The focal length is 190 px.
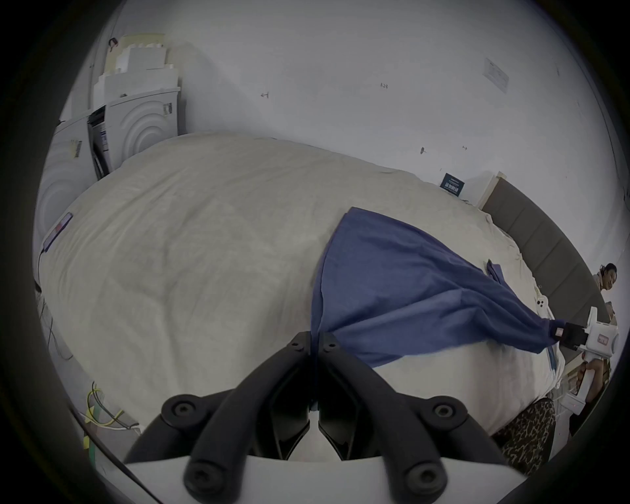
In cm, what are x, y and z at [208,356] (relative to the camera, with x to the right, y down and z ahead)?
(-12.3, 12.0, 17.0)

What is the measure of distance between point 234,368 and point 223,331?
48 millimetres

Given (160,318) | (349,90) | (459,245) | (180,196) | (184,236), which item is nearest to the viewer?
(160,318)

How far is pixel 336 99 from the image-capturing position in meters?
0.788

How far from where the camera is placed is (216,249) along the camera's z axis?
0.922 ft

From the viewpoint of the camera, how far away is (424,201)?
65.9 cm

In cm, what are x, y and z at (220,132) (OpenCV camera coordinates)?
(-56.3, -70.7, 85.4)

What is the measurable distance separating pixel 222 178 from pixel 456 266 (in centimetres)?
61.9

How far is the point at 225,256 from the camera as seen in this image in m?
0.276

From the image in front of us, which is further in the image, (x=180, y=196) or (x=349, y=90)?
(x=349, y=90)

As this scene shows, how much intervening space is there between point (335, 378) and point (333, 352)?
0.015 meters

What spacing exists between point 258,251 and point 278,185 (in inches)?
9.53

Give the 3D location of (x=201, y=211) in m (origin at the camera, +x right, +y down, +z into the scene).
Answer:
(-0.238, -0.087, 0.338)

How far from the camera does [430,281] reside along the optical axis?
0.299 m

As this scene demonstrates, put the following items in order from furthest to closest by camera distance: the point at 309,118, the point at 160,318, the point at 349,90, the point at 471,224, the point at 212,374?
the point at 309,118 → the point at 349,90 → the point at 471,224 → the point at 160,318 → the point at 212,374

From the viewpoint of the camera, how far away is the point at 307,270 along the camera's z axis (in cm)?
29.3

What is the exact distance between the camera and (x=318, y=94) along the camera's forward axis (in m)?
0.779

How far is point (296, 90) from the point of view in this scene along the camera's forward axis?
773mm

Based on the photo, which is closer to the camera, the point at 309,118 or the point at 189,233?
the point at 189,233

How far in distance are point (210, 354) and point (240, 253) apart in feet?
0.539

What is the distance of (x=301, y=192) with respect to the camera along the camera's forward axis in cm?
46.4

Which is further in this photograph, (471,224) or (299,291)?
(471,224)

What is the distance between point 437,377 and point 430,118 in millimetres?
1203
